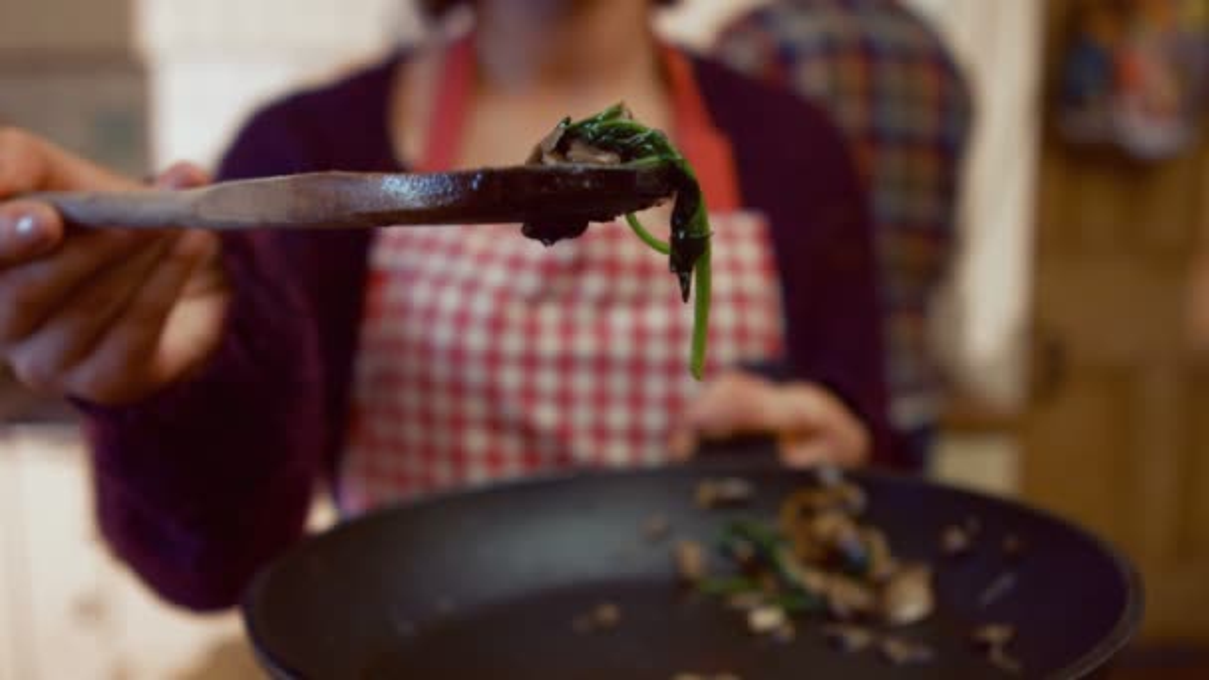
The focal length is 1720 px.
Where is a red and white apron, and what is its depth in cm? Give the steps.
Position in the image: (543, 333)
Edge pixels: (348, 440), (762, 221)
Size in the image = √((762 − 348)² + (440 − 221)²) = 468 px
Physical size ≈ 28.4 cm
Depth = focal length × physical size ÷ size in the image = 1720 × 28.4 ÷ 468 = 104.4 cm
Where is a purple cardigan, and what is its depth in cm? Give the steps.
Position in the image: (309, 311)
Edge pixels: (94, 448), (852, 179)
Size in the image = √((852 − 94)² + (448 − 179)²) = 804 px
Physical size ≈ 41.0 cm
Depth = focal length × physical size ÷ size in the image = 1720 × 41.0 ÷ 804 = 87.7 cm
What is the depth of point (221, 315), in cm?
80.1
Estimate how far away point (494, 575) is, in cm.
82.8
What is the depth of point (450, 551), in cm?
82.4
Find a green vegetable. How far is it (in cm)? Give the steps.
Position in the image: (683, 213)
Edge pixels: (613, 106), (702, 374)
Size in the image = √((702 − 613)² + (374 − 106)²) = 282 px
Physical size ≈ 10.3 cm
Depth = focal length × physical size ÷ size in the image = 1720 × 10.3 ÷ 282 = 62.8 cm
